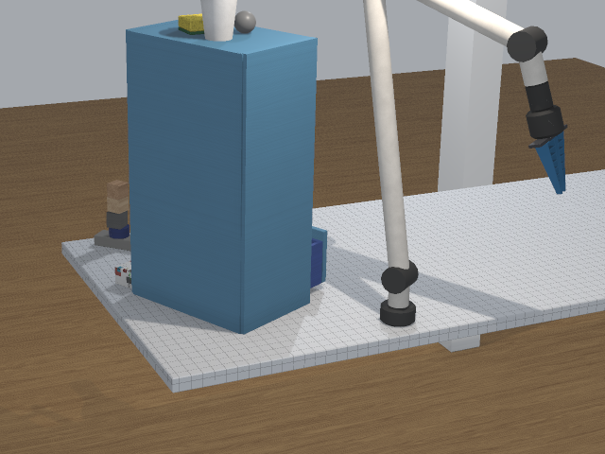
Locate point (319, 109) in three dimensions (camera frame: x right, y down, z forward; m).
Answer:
(0.099, -0.665, 7.148)

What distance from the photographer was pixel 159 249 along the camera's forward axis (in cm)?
251.4

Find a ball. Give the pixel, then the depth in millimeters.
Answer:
[245,22], 2387 millimeters

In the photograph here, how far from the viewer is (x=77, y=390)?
3.898 meters

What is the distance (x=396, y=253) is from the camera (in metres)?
2.442

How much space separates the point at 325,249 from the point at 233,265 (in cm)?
28.8

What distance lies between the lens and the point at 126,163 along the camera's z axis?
20.022 feet

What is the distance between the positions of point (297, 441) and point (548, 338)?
3.727ft

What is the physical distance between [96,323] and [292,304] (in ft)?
6.459

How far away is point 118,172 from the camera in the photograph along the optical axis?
19.554 feet

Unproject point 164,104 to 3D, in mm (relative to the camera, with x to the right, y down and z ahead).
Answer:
(-263, -232, 2400)

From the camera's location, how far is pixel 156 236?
251.0 centimetres

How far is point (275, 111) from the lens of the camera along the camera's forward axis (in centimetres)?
234.2

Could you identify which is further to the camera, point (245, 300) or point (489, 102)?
point (489, 102)

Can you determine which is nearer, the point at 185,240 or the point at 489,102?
the point at 185,240

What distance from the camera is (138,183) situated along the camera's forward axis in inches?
98.52

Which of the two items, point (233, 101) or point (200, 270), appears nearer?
point (233, 101)

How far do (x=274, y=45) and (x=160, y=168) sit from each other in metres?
0.343
